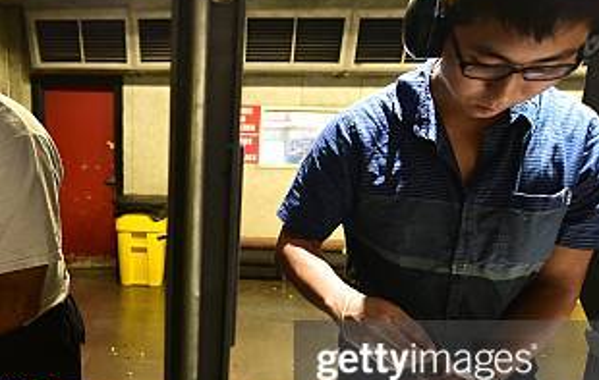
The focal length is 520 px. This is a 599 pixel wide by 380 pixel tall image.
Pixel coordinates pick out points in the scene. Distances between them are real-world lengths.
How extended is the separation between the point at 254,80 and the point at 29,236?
184 inches

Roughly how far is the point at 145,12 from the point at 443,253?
4658mm

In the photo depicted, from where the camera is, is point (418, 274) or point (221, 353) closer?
point (221, 353)

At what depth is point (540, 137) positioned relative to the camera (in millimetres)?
1156

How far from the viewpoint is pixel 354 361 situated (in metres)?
1.14

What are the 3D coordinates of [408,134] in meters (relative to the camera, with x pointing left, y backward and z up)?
(-0.21, -1.15, 0.11)

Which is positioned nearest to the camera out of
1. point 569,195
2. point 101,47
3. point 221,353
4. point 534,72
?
point 221,353

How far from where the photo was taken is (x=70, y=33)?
5085 mm

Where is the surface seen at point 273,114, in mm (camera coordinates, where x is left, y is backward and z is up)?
(307, -5532, 751)

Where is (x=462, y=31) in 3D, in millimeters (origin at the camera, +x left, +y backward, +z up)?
(-247, -953, 247)

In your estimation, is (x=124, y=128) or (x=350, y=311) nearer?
(x=350, y=311)

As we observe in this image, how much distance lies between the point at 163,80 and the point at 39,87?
1.37m

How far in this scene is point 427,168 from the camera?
114cm

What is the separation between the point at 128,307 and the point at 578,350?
3.33m

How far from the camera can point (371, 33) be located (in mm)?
5326

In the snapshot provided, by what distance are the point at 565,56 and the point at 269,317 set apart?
3711mm

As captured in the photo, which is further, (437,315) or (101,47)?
(101,47)

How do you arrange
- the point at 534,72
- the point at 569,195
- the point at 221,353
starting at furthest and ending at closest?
1. the point at 569,195
2. the point at 534,72
3. the point at 221,353

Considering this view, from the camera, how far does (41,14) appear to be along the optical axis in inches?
196

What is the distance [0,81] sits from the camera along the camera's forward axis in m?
4.74

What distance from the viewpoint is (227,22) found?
1.59 feet

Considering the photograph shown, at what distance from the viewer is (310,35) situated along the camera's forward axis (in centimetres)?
530

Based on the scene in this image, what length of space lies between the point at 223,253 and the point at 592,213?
925 millimetres
